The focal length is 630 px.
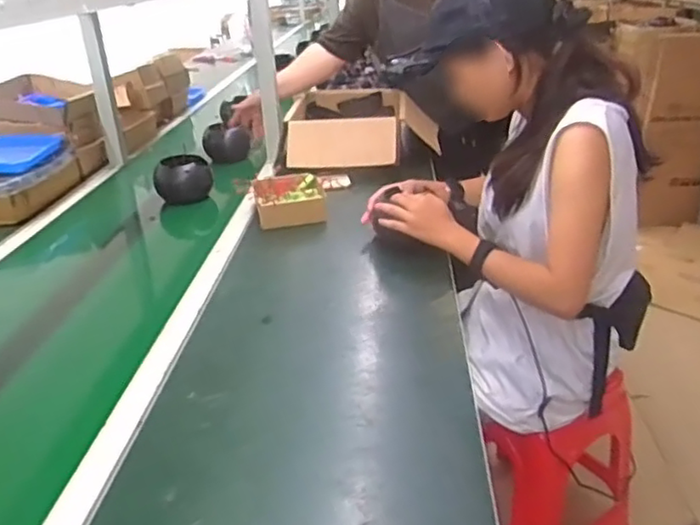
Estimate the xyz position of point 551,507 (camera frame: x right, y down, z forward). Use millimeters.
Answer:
(379, 460, 1179)

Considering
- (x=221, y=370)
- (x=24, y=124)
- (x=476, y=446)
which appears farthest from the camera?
(x=24, y=124)

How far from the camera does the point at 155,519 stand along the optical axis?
61.4 cm

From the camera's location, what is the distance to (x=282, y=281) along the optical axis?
1.06 meters

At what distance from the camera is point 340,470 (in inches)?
26.28

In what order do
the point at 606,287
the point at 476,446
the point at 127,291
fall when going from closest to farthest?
1. the point at 476,446
2. the point at 606,287
3. the point at 127,291

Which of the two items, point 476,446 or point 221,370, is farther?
point 221,370

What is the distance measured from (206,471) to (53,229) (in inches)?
40.71

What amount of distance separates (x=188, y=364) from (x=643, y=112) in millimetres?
2279

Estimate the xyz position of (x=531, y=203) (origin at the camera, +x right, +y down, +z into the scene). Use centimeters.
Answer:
(29.0, -9.5, 100.5)

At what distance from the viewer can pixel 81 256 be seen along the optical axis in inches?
63.88

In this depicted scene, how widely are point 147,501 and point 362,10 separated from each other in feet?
5.03

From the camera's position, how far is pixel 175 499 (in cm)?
63.9

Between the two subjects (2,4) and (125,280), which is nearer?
(2,4)

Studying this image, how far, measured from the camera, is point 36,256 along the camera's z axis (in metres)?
1.41

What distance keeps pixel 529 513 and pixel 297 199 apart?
76.9cm

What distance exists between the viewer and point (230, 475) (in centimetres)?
67.7

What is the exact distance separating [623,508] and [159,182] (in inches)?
50.31

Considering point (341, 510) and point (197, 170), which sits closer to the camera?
point (341, 510)

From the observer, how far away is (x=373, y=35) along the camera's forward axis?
6.003 feet

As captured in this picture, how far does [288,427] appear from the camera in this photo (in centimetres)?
74.5

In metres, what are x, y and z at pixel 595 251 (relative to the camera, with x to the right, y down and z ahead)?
(0.380, -0.018, 0.975)

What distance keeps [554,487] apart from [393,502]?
666mm
